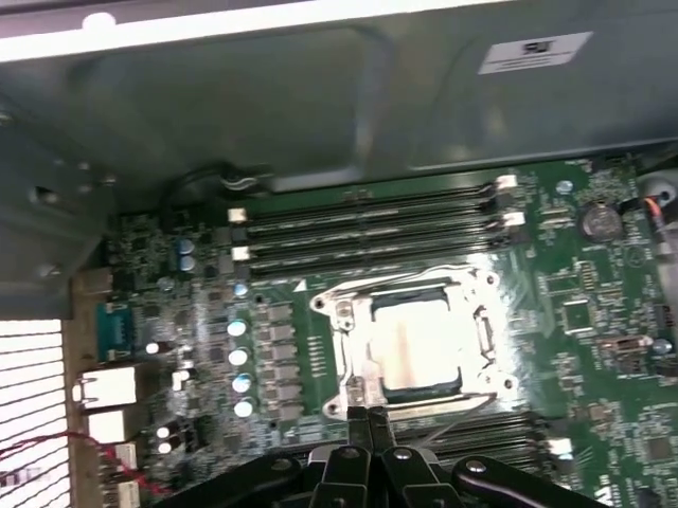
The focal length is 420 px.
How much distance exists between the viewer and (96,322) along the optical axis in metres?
0.213

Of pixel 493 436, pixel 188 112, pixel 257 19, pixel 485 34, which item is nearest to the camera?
pixel 257 19

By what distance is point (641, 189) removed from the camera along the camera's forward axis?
23.8 centimetres

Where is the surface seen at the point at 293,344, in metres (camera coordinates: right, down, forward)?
(-0.023, 0.045, 0.222)

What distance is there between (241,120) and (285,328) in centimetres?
10.8

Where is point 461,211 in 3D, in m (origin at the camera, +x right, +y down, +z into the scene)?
(0.068, -0.027, 0.232)

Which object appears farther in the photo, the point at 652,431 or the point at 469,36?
the point at 652,431

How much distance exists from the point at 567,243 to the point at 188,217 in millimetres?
212

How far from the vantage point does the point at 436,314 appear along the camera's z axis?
220 millimetres

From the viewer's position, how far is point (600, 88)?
0.162 meters

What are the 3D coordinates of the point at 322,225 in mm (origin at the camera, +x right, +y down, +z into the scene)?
(-8, -19, 230)

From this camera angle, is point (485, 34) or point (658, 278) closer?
point (485, 34)

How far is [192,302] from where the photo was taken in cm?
22.8

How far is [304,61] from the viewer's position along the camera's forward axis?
0.410ft

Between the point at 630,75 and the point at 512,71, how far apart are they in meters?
0.053

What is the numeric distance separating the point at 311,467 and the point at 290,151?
0.135 metres

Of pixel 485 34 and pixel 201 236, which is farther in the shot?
pixel 201 236

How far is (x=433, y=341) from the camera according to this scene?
0.218 m

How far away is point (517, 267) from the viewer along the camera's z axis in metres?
0.231

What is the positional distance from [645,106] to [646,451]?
0.575 ft

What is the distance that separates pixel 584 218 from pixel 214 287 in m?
0.207

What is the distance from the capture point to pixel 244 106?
147 mm

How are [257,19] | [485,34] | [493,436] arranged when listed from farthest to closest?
[493,436] → [485,34] → [257,19]
